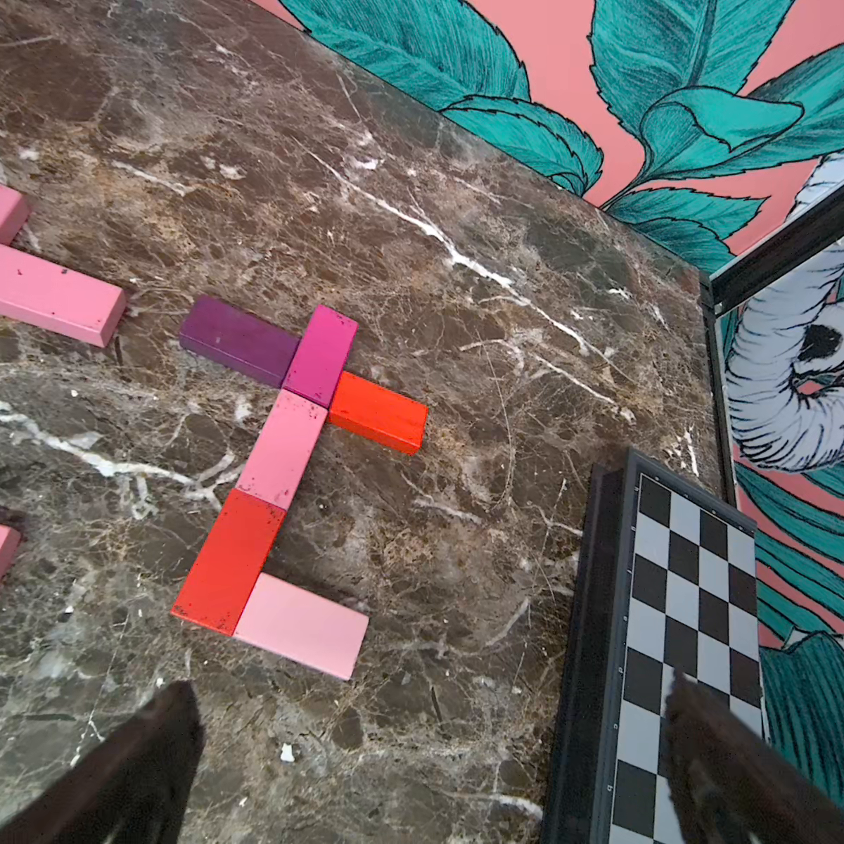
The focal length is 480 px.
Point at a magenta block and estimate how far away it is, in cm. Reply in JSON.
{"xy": [324, 347], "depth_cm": 29.3}
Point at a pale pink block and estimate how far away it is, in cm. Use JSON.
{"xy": [291, 622], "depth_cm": 23.5}
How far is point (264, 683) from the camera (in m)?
0.234
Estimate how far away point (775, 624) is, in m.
0.433
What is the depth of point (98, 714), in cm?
20.5
